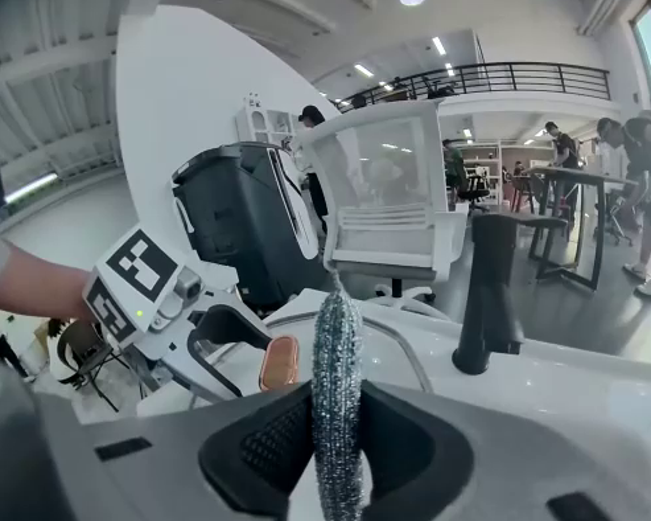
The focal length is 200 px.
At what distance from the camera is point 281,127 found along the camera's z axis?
2.47 m

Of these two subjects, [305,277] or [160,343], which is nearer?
[160,343]

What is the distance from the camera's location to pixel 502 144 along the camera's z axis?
3383 millimetres

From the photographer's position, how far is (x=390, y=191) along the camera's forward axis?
0.64m

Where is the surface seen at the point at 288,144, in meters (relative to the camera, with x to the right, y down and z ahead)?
(-0.525, -1.611, 2.582)

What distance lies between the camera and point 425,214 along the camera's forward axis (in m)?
0.60

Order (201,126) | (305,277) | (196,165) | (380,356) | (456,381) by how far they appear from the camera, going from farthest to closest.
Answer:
(201,126)
(305,277)
(196,165)
(380,356)
(456,381)

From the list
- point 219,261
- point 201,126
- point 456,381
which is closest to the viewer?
point 456,381

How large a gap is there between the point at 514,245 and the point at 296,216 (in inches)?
51.02

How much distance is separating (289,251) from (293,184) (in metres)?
0.48

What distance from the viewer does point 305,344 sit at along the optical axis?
302 mm

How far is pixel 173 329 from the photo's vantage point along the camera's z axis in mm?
162

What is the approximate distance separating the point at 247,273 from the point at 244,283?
78 mm

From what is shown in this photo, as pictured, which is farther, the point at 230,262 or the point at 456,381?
the point at 230,262

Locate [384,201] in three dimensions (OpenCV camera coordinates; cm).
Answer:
(20.7, -21.1, 67.2)

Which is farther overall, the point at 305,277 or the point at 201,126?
the point at 201,126

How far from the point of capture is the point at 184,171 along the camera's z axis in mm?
953

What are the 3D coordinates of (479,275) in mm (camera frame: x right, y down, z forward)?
(142, 11, 152)

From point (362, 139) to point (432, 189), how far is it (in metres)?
0.26

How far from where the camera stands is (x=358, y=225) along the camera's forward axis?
763 millimetres

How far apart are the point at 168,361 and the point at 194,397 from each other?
0.13 metres

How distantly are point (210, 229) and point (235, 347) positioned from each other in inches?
38.92

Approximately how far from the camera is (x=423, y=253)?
0.62 m
